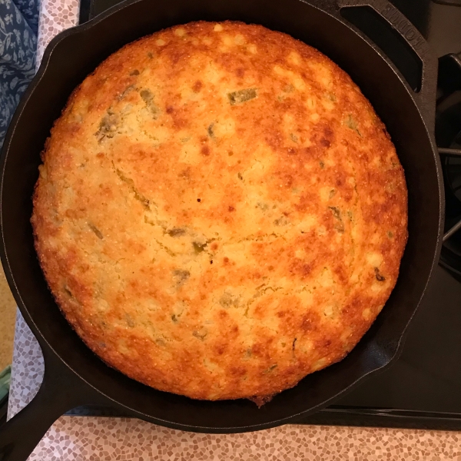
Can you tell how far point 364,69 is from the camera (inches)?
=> 18.7
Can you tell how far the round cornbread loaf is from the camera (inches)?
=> 17.1
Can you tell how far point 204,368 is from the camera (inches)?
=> 17.9
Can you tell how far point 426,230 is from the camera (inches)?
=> 18.4
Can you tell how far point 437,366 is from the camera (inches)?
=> 20.7
